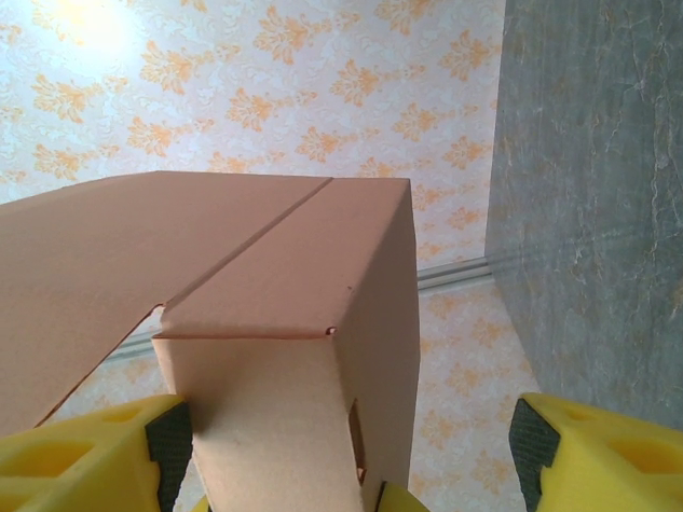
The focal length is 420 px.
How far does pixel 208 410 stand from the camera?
9.1 cm

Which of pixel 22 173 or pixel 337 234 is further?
pixel 22 173

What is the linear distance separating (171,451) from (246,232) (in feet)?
0.203

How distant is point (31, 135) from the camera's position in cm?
47.1

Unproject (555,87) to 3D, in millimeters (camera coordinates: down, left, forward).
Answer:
(-141, -179, 346)

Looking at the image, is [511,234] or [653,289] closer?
[653,289]

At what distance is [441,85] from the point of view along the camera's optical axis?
1.582 ft

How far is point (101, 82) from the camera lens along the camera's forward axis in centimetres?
43.4

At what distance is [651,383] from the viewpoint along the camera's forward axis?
0.308 m

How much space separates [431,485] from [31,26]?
2.392 feet

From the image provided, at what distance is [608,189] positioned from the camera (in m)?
0.304

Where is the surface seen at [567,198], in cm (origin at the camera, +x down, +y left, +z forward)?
(-5.1, -20.2, 37.3)

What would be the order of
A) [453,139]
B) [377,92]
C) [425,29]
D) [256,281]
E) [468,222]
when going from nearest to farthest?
[256,281] → [425,29] → [377,92] → [453,139] → [468,222]

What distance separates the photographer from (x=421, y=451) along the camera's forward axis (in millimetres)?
651

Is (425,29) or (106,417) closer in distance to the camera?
(106,417)

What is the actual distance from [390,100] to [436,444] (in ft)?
1.672

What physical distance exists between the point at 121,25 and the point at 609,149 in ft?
1.417

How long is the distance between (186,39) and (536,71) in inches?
13.13

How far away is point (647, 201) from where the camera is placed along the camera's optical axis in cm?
26.3

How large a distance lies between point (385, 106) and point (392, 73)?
0.041 m

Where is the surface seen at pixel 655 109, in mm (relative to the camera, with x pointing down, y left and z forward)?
(-84, -180, 237)

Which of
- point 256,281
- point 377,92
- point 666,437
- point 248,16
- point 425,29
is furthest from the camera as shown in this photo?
point 377,92

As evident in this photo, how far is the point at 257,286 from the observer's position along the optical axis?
9.5 centimetres
